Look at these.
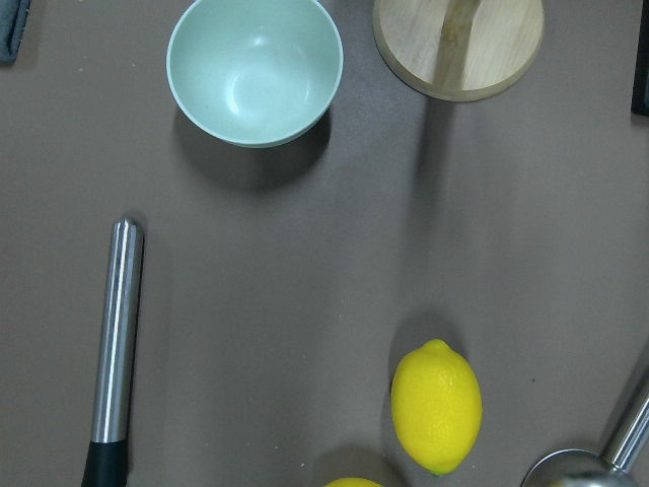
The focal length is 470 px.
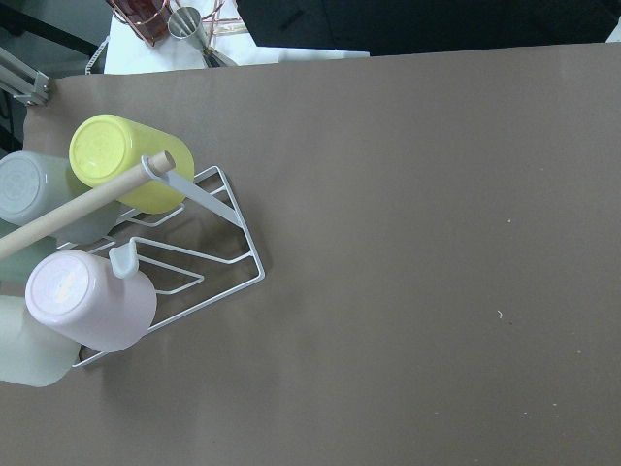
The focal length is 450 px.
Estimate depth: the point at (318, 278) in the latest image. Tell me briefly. Close to 447 millimetres.
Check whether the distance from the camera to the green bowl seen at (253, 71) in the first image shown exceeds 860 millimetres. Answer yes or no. No
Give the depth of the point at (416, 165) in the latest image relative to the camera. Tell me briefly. The camera is 447 millimetres from the point at (416, 165) in the latest image.
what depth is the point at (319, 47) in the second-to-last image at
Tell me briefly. Estimated at 378 millimetres.
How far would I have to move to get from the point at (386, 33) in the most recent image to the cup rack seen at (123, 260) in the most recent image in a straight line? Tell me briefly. That's roughly 376 millimetres.
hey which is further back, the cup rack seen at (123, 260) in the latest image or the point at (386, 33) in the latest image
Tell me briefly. That would be the point at (386, 33) in the latest image.
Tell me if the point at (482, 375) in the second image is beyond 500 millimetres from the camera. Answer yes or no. No
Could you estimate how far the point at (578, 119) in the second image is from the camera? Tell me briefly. Its depth is about 423 millimetres.
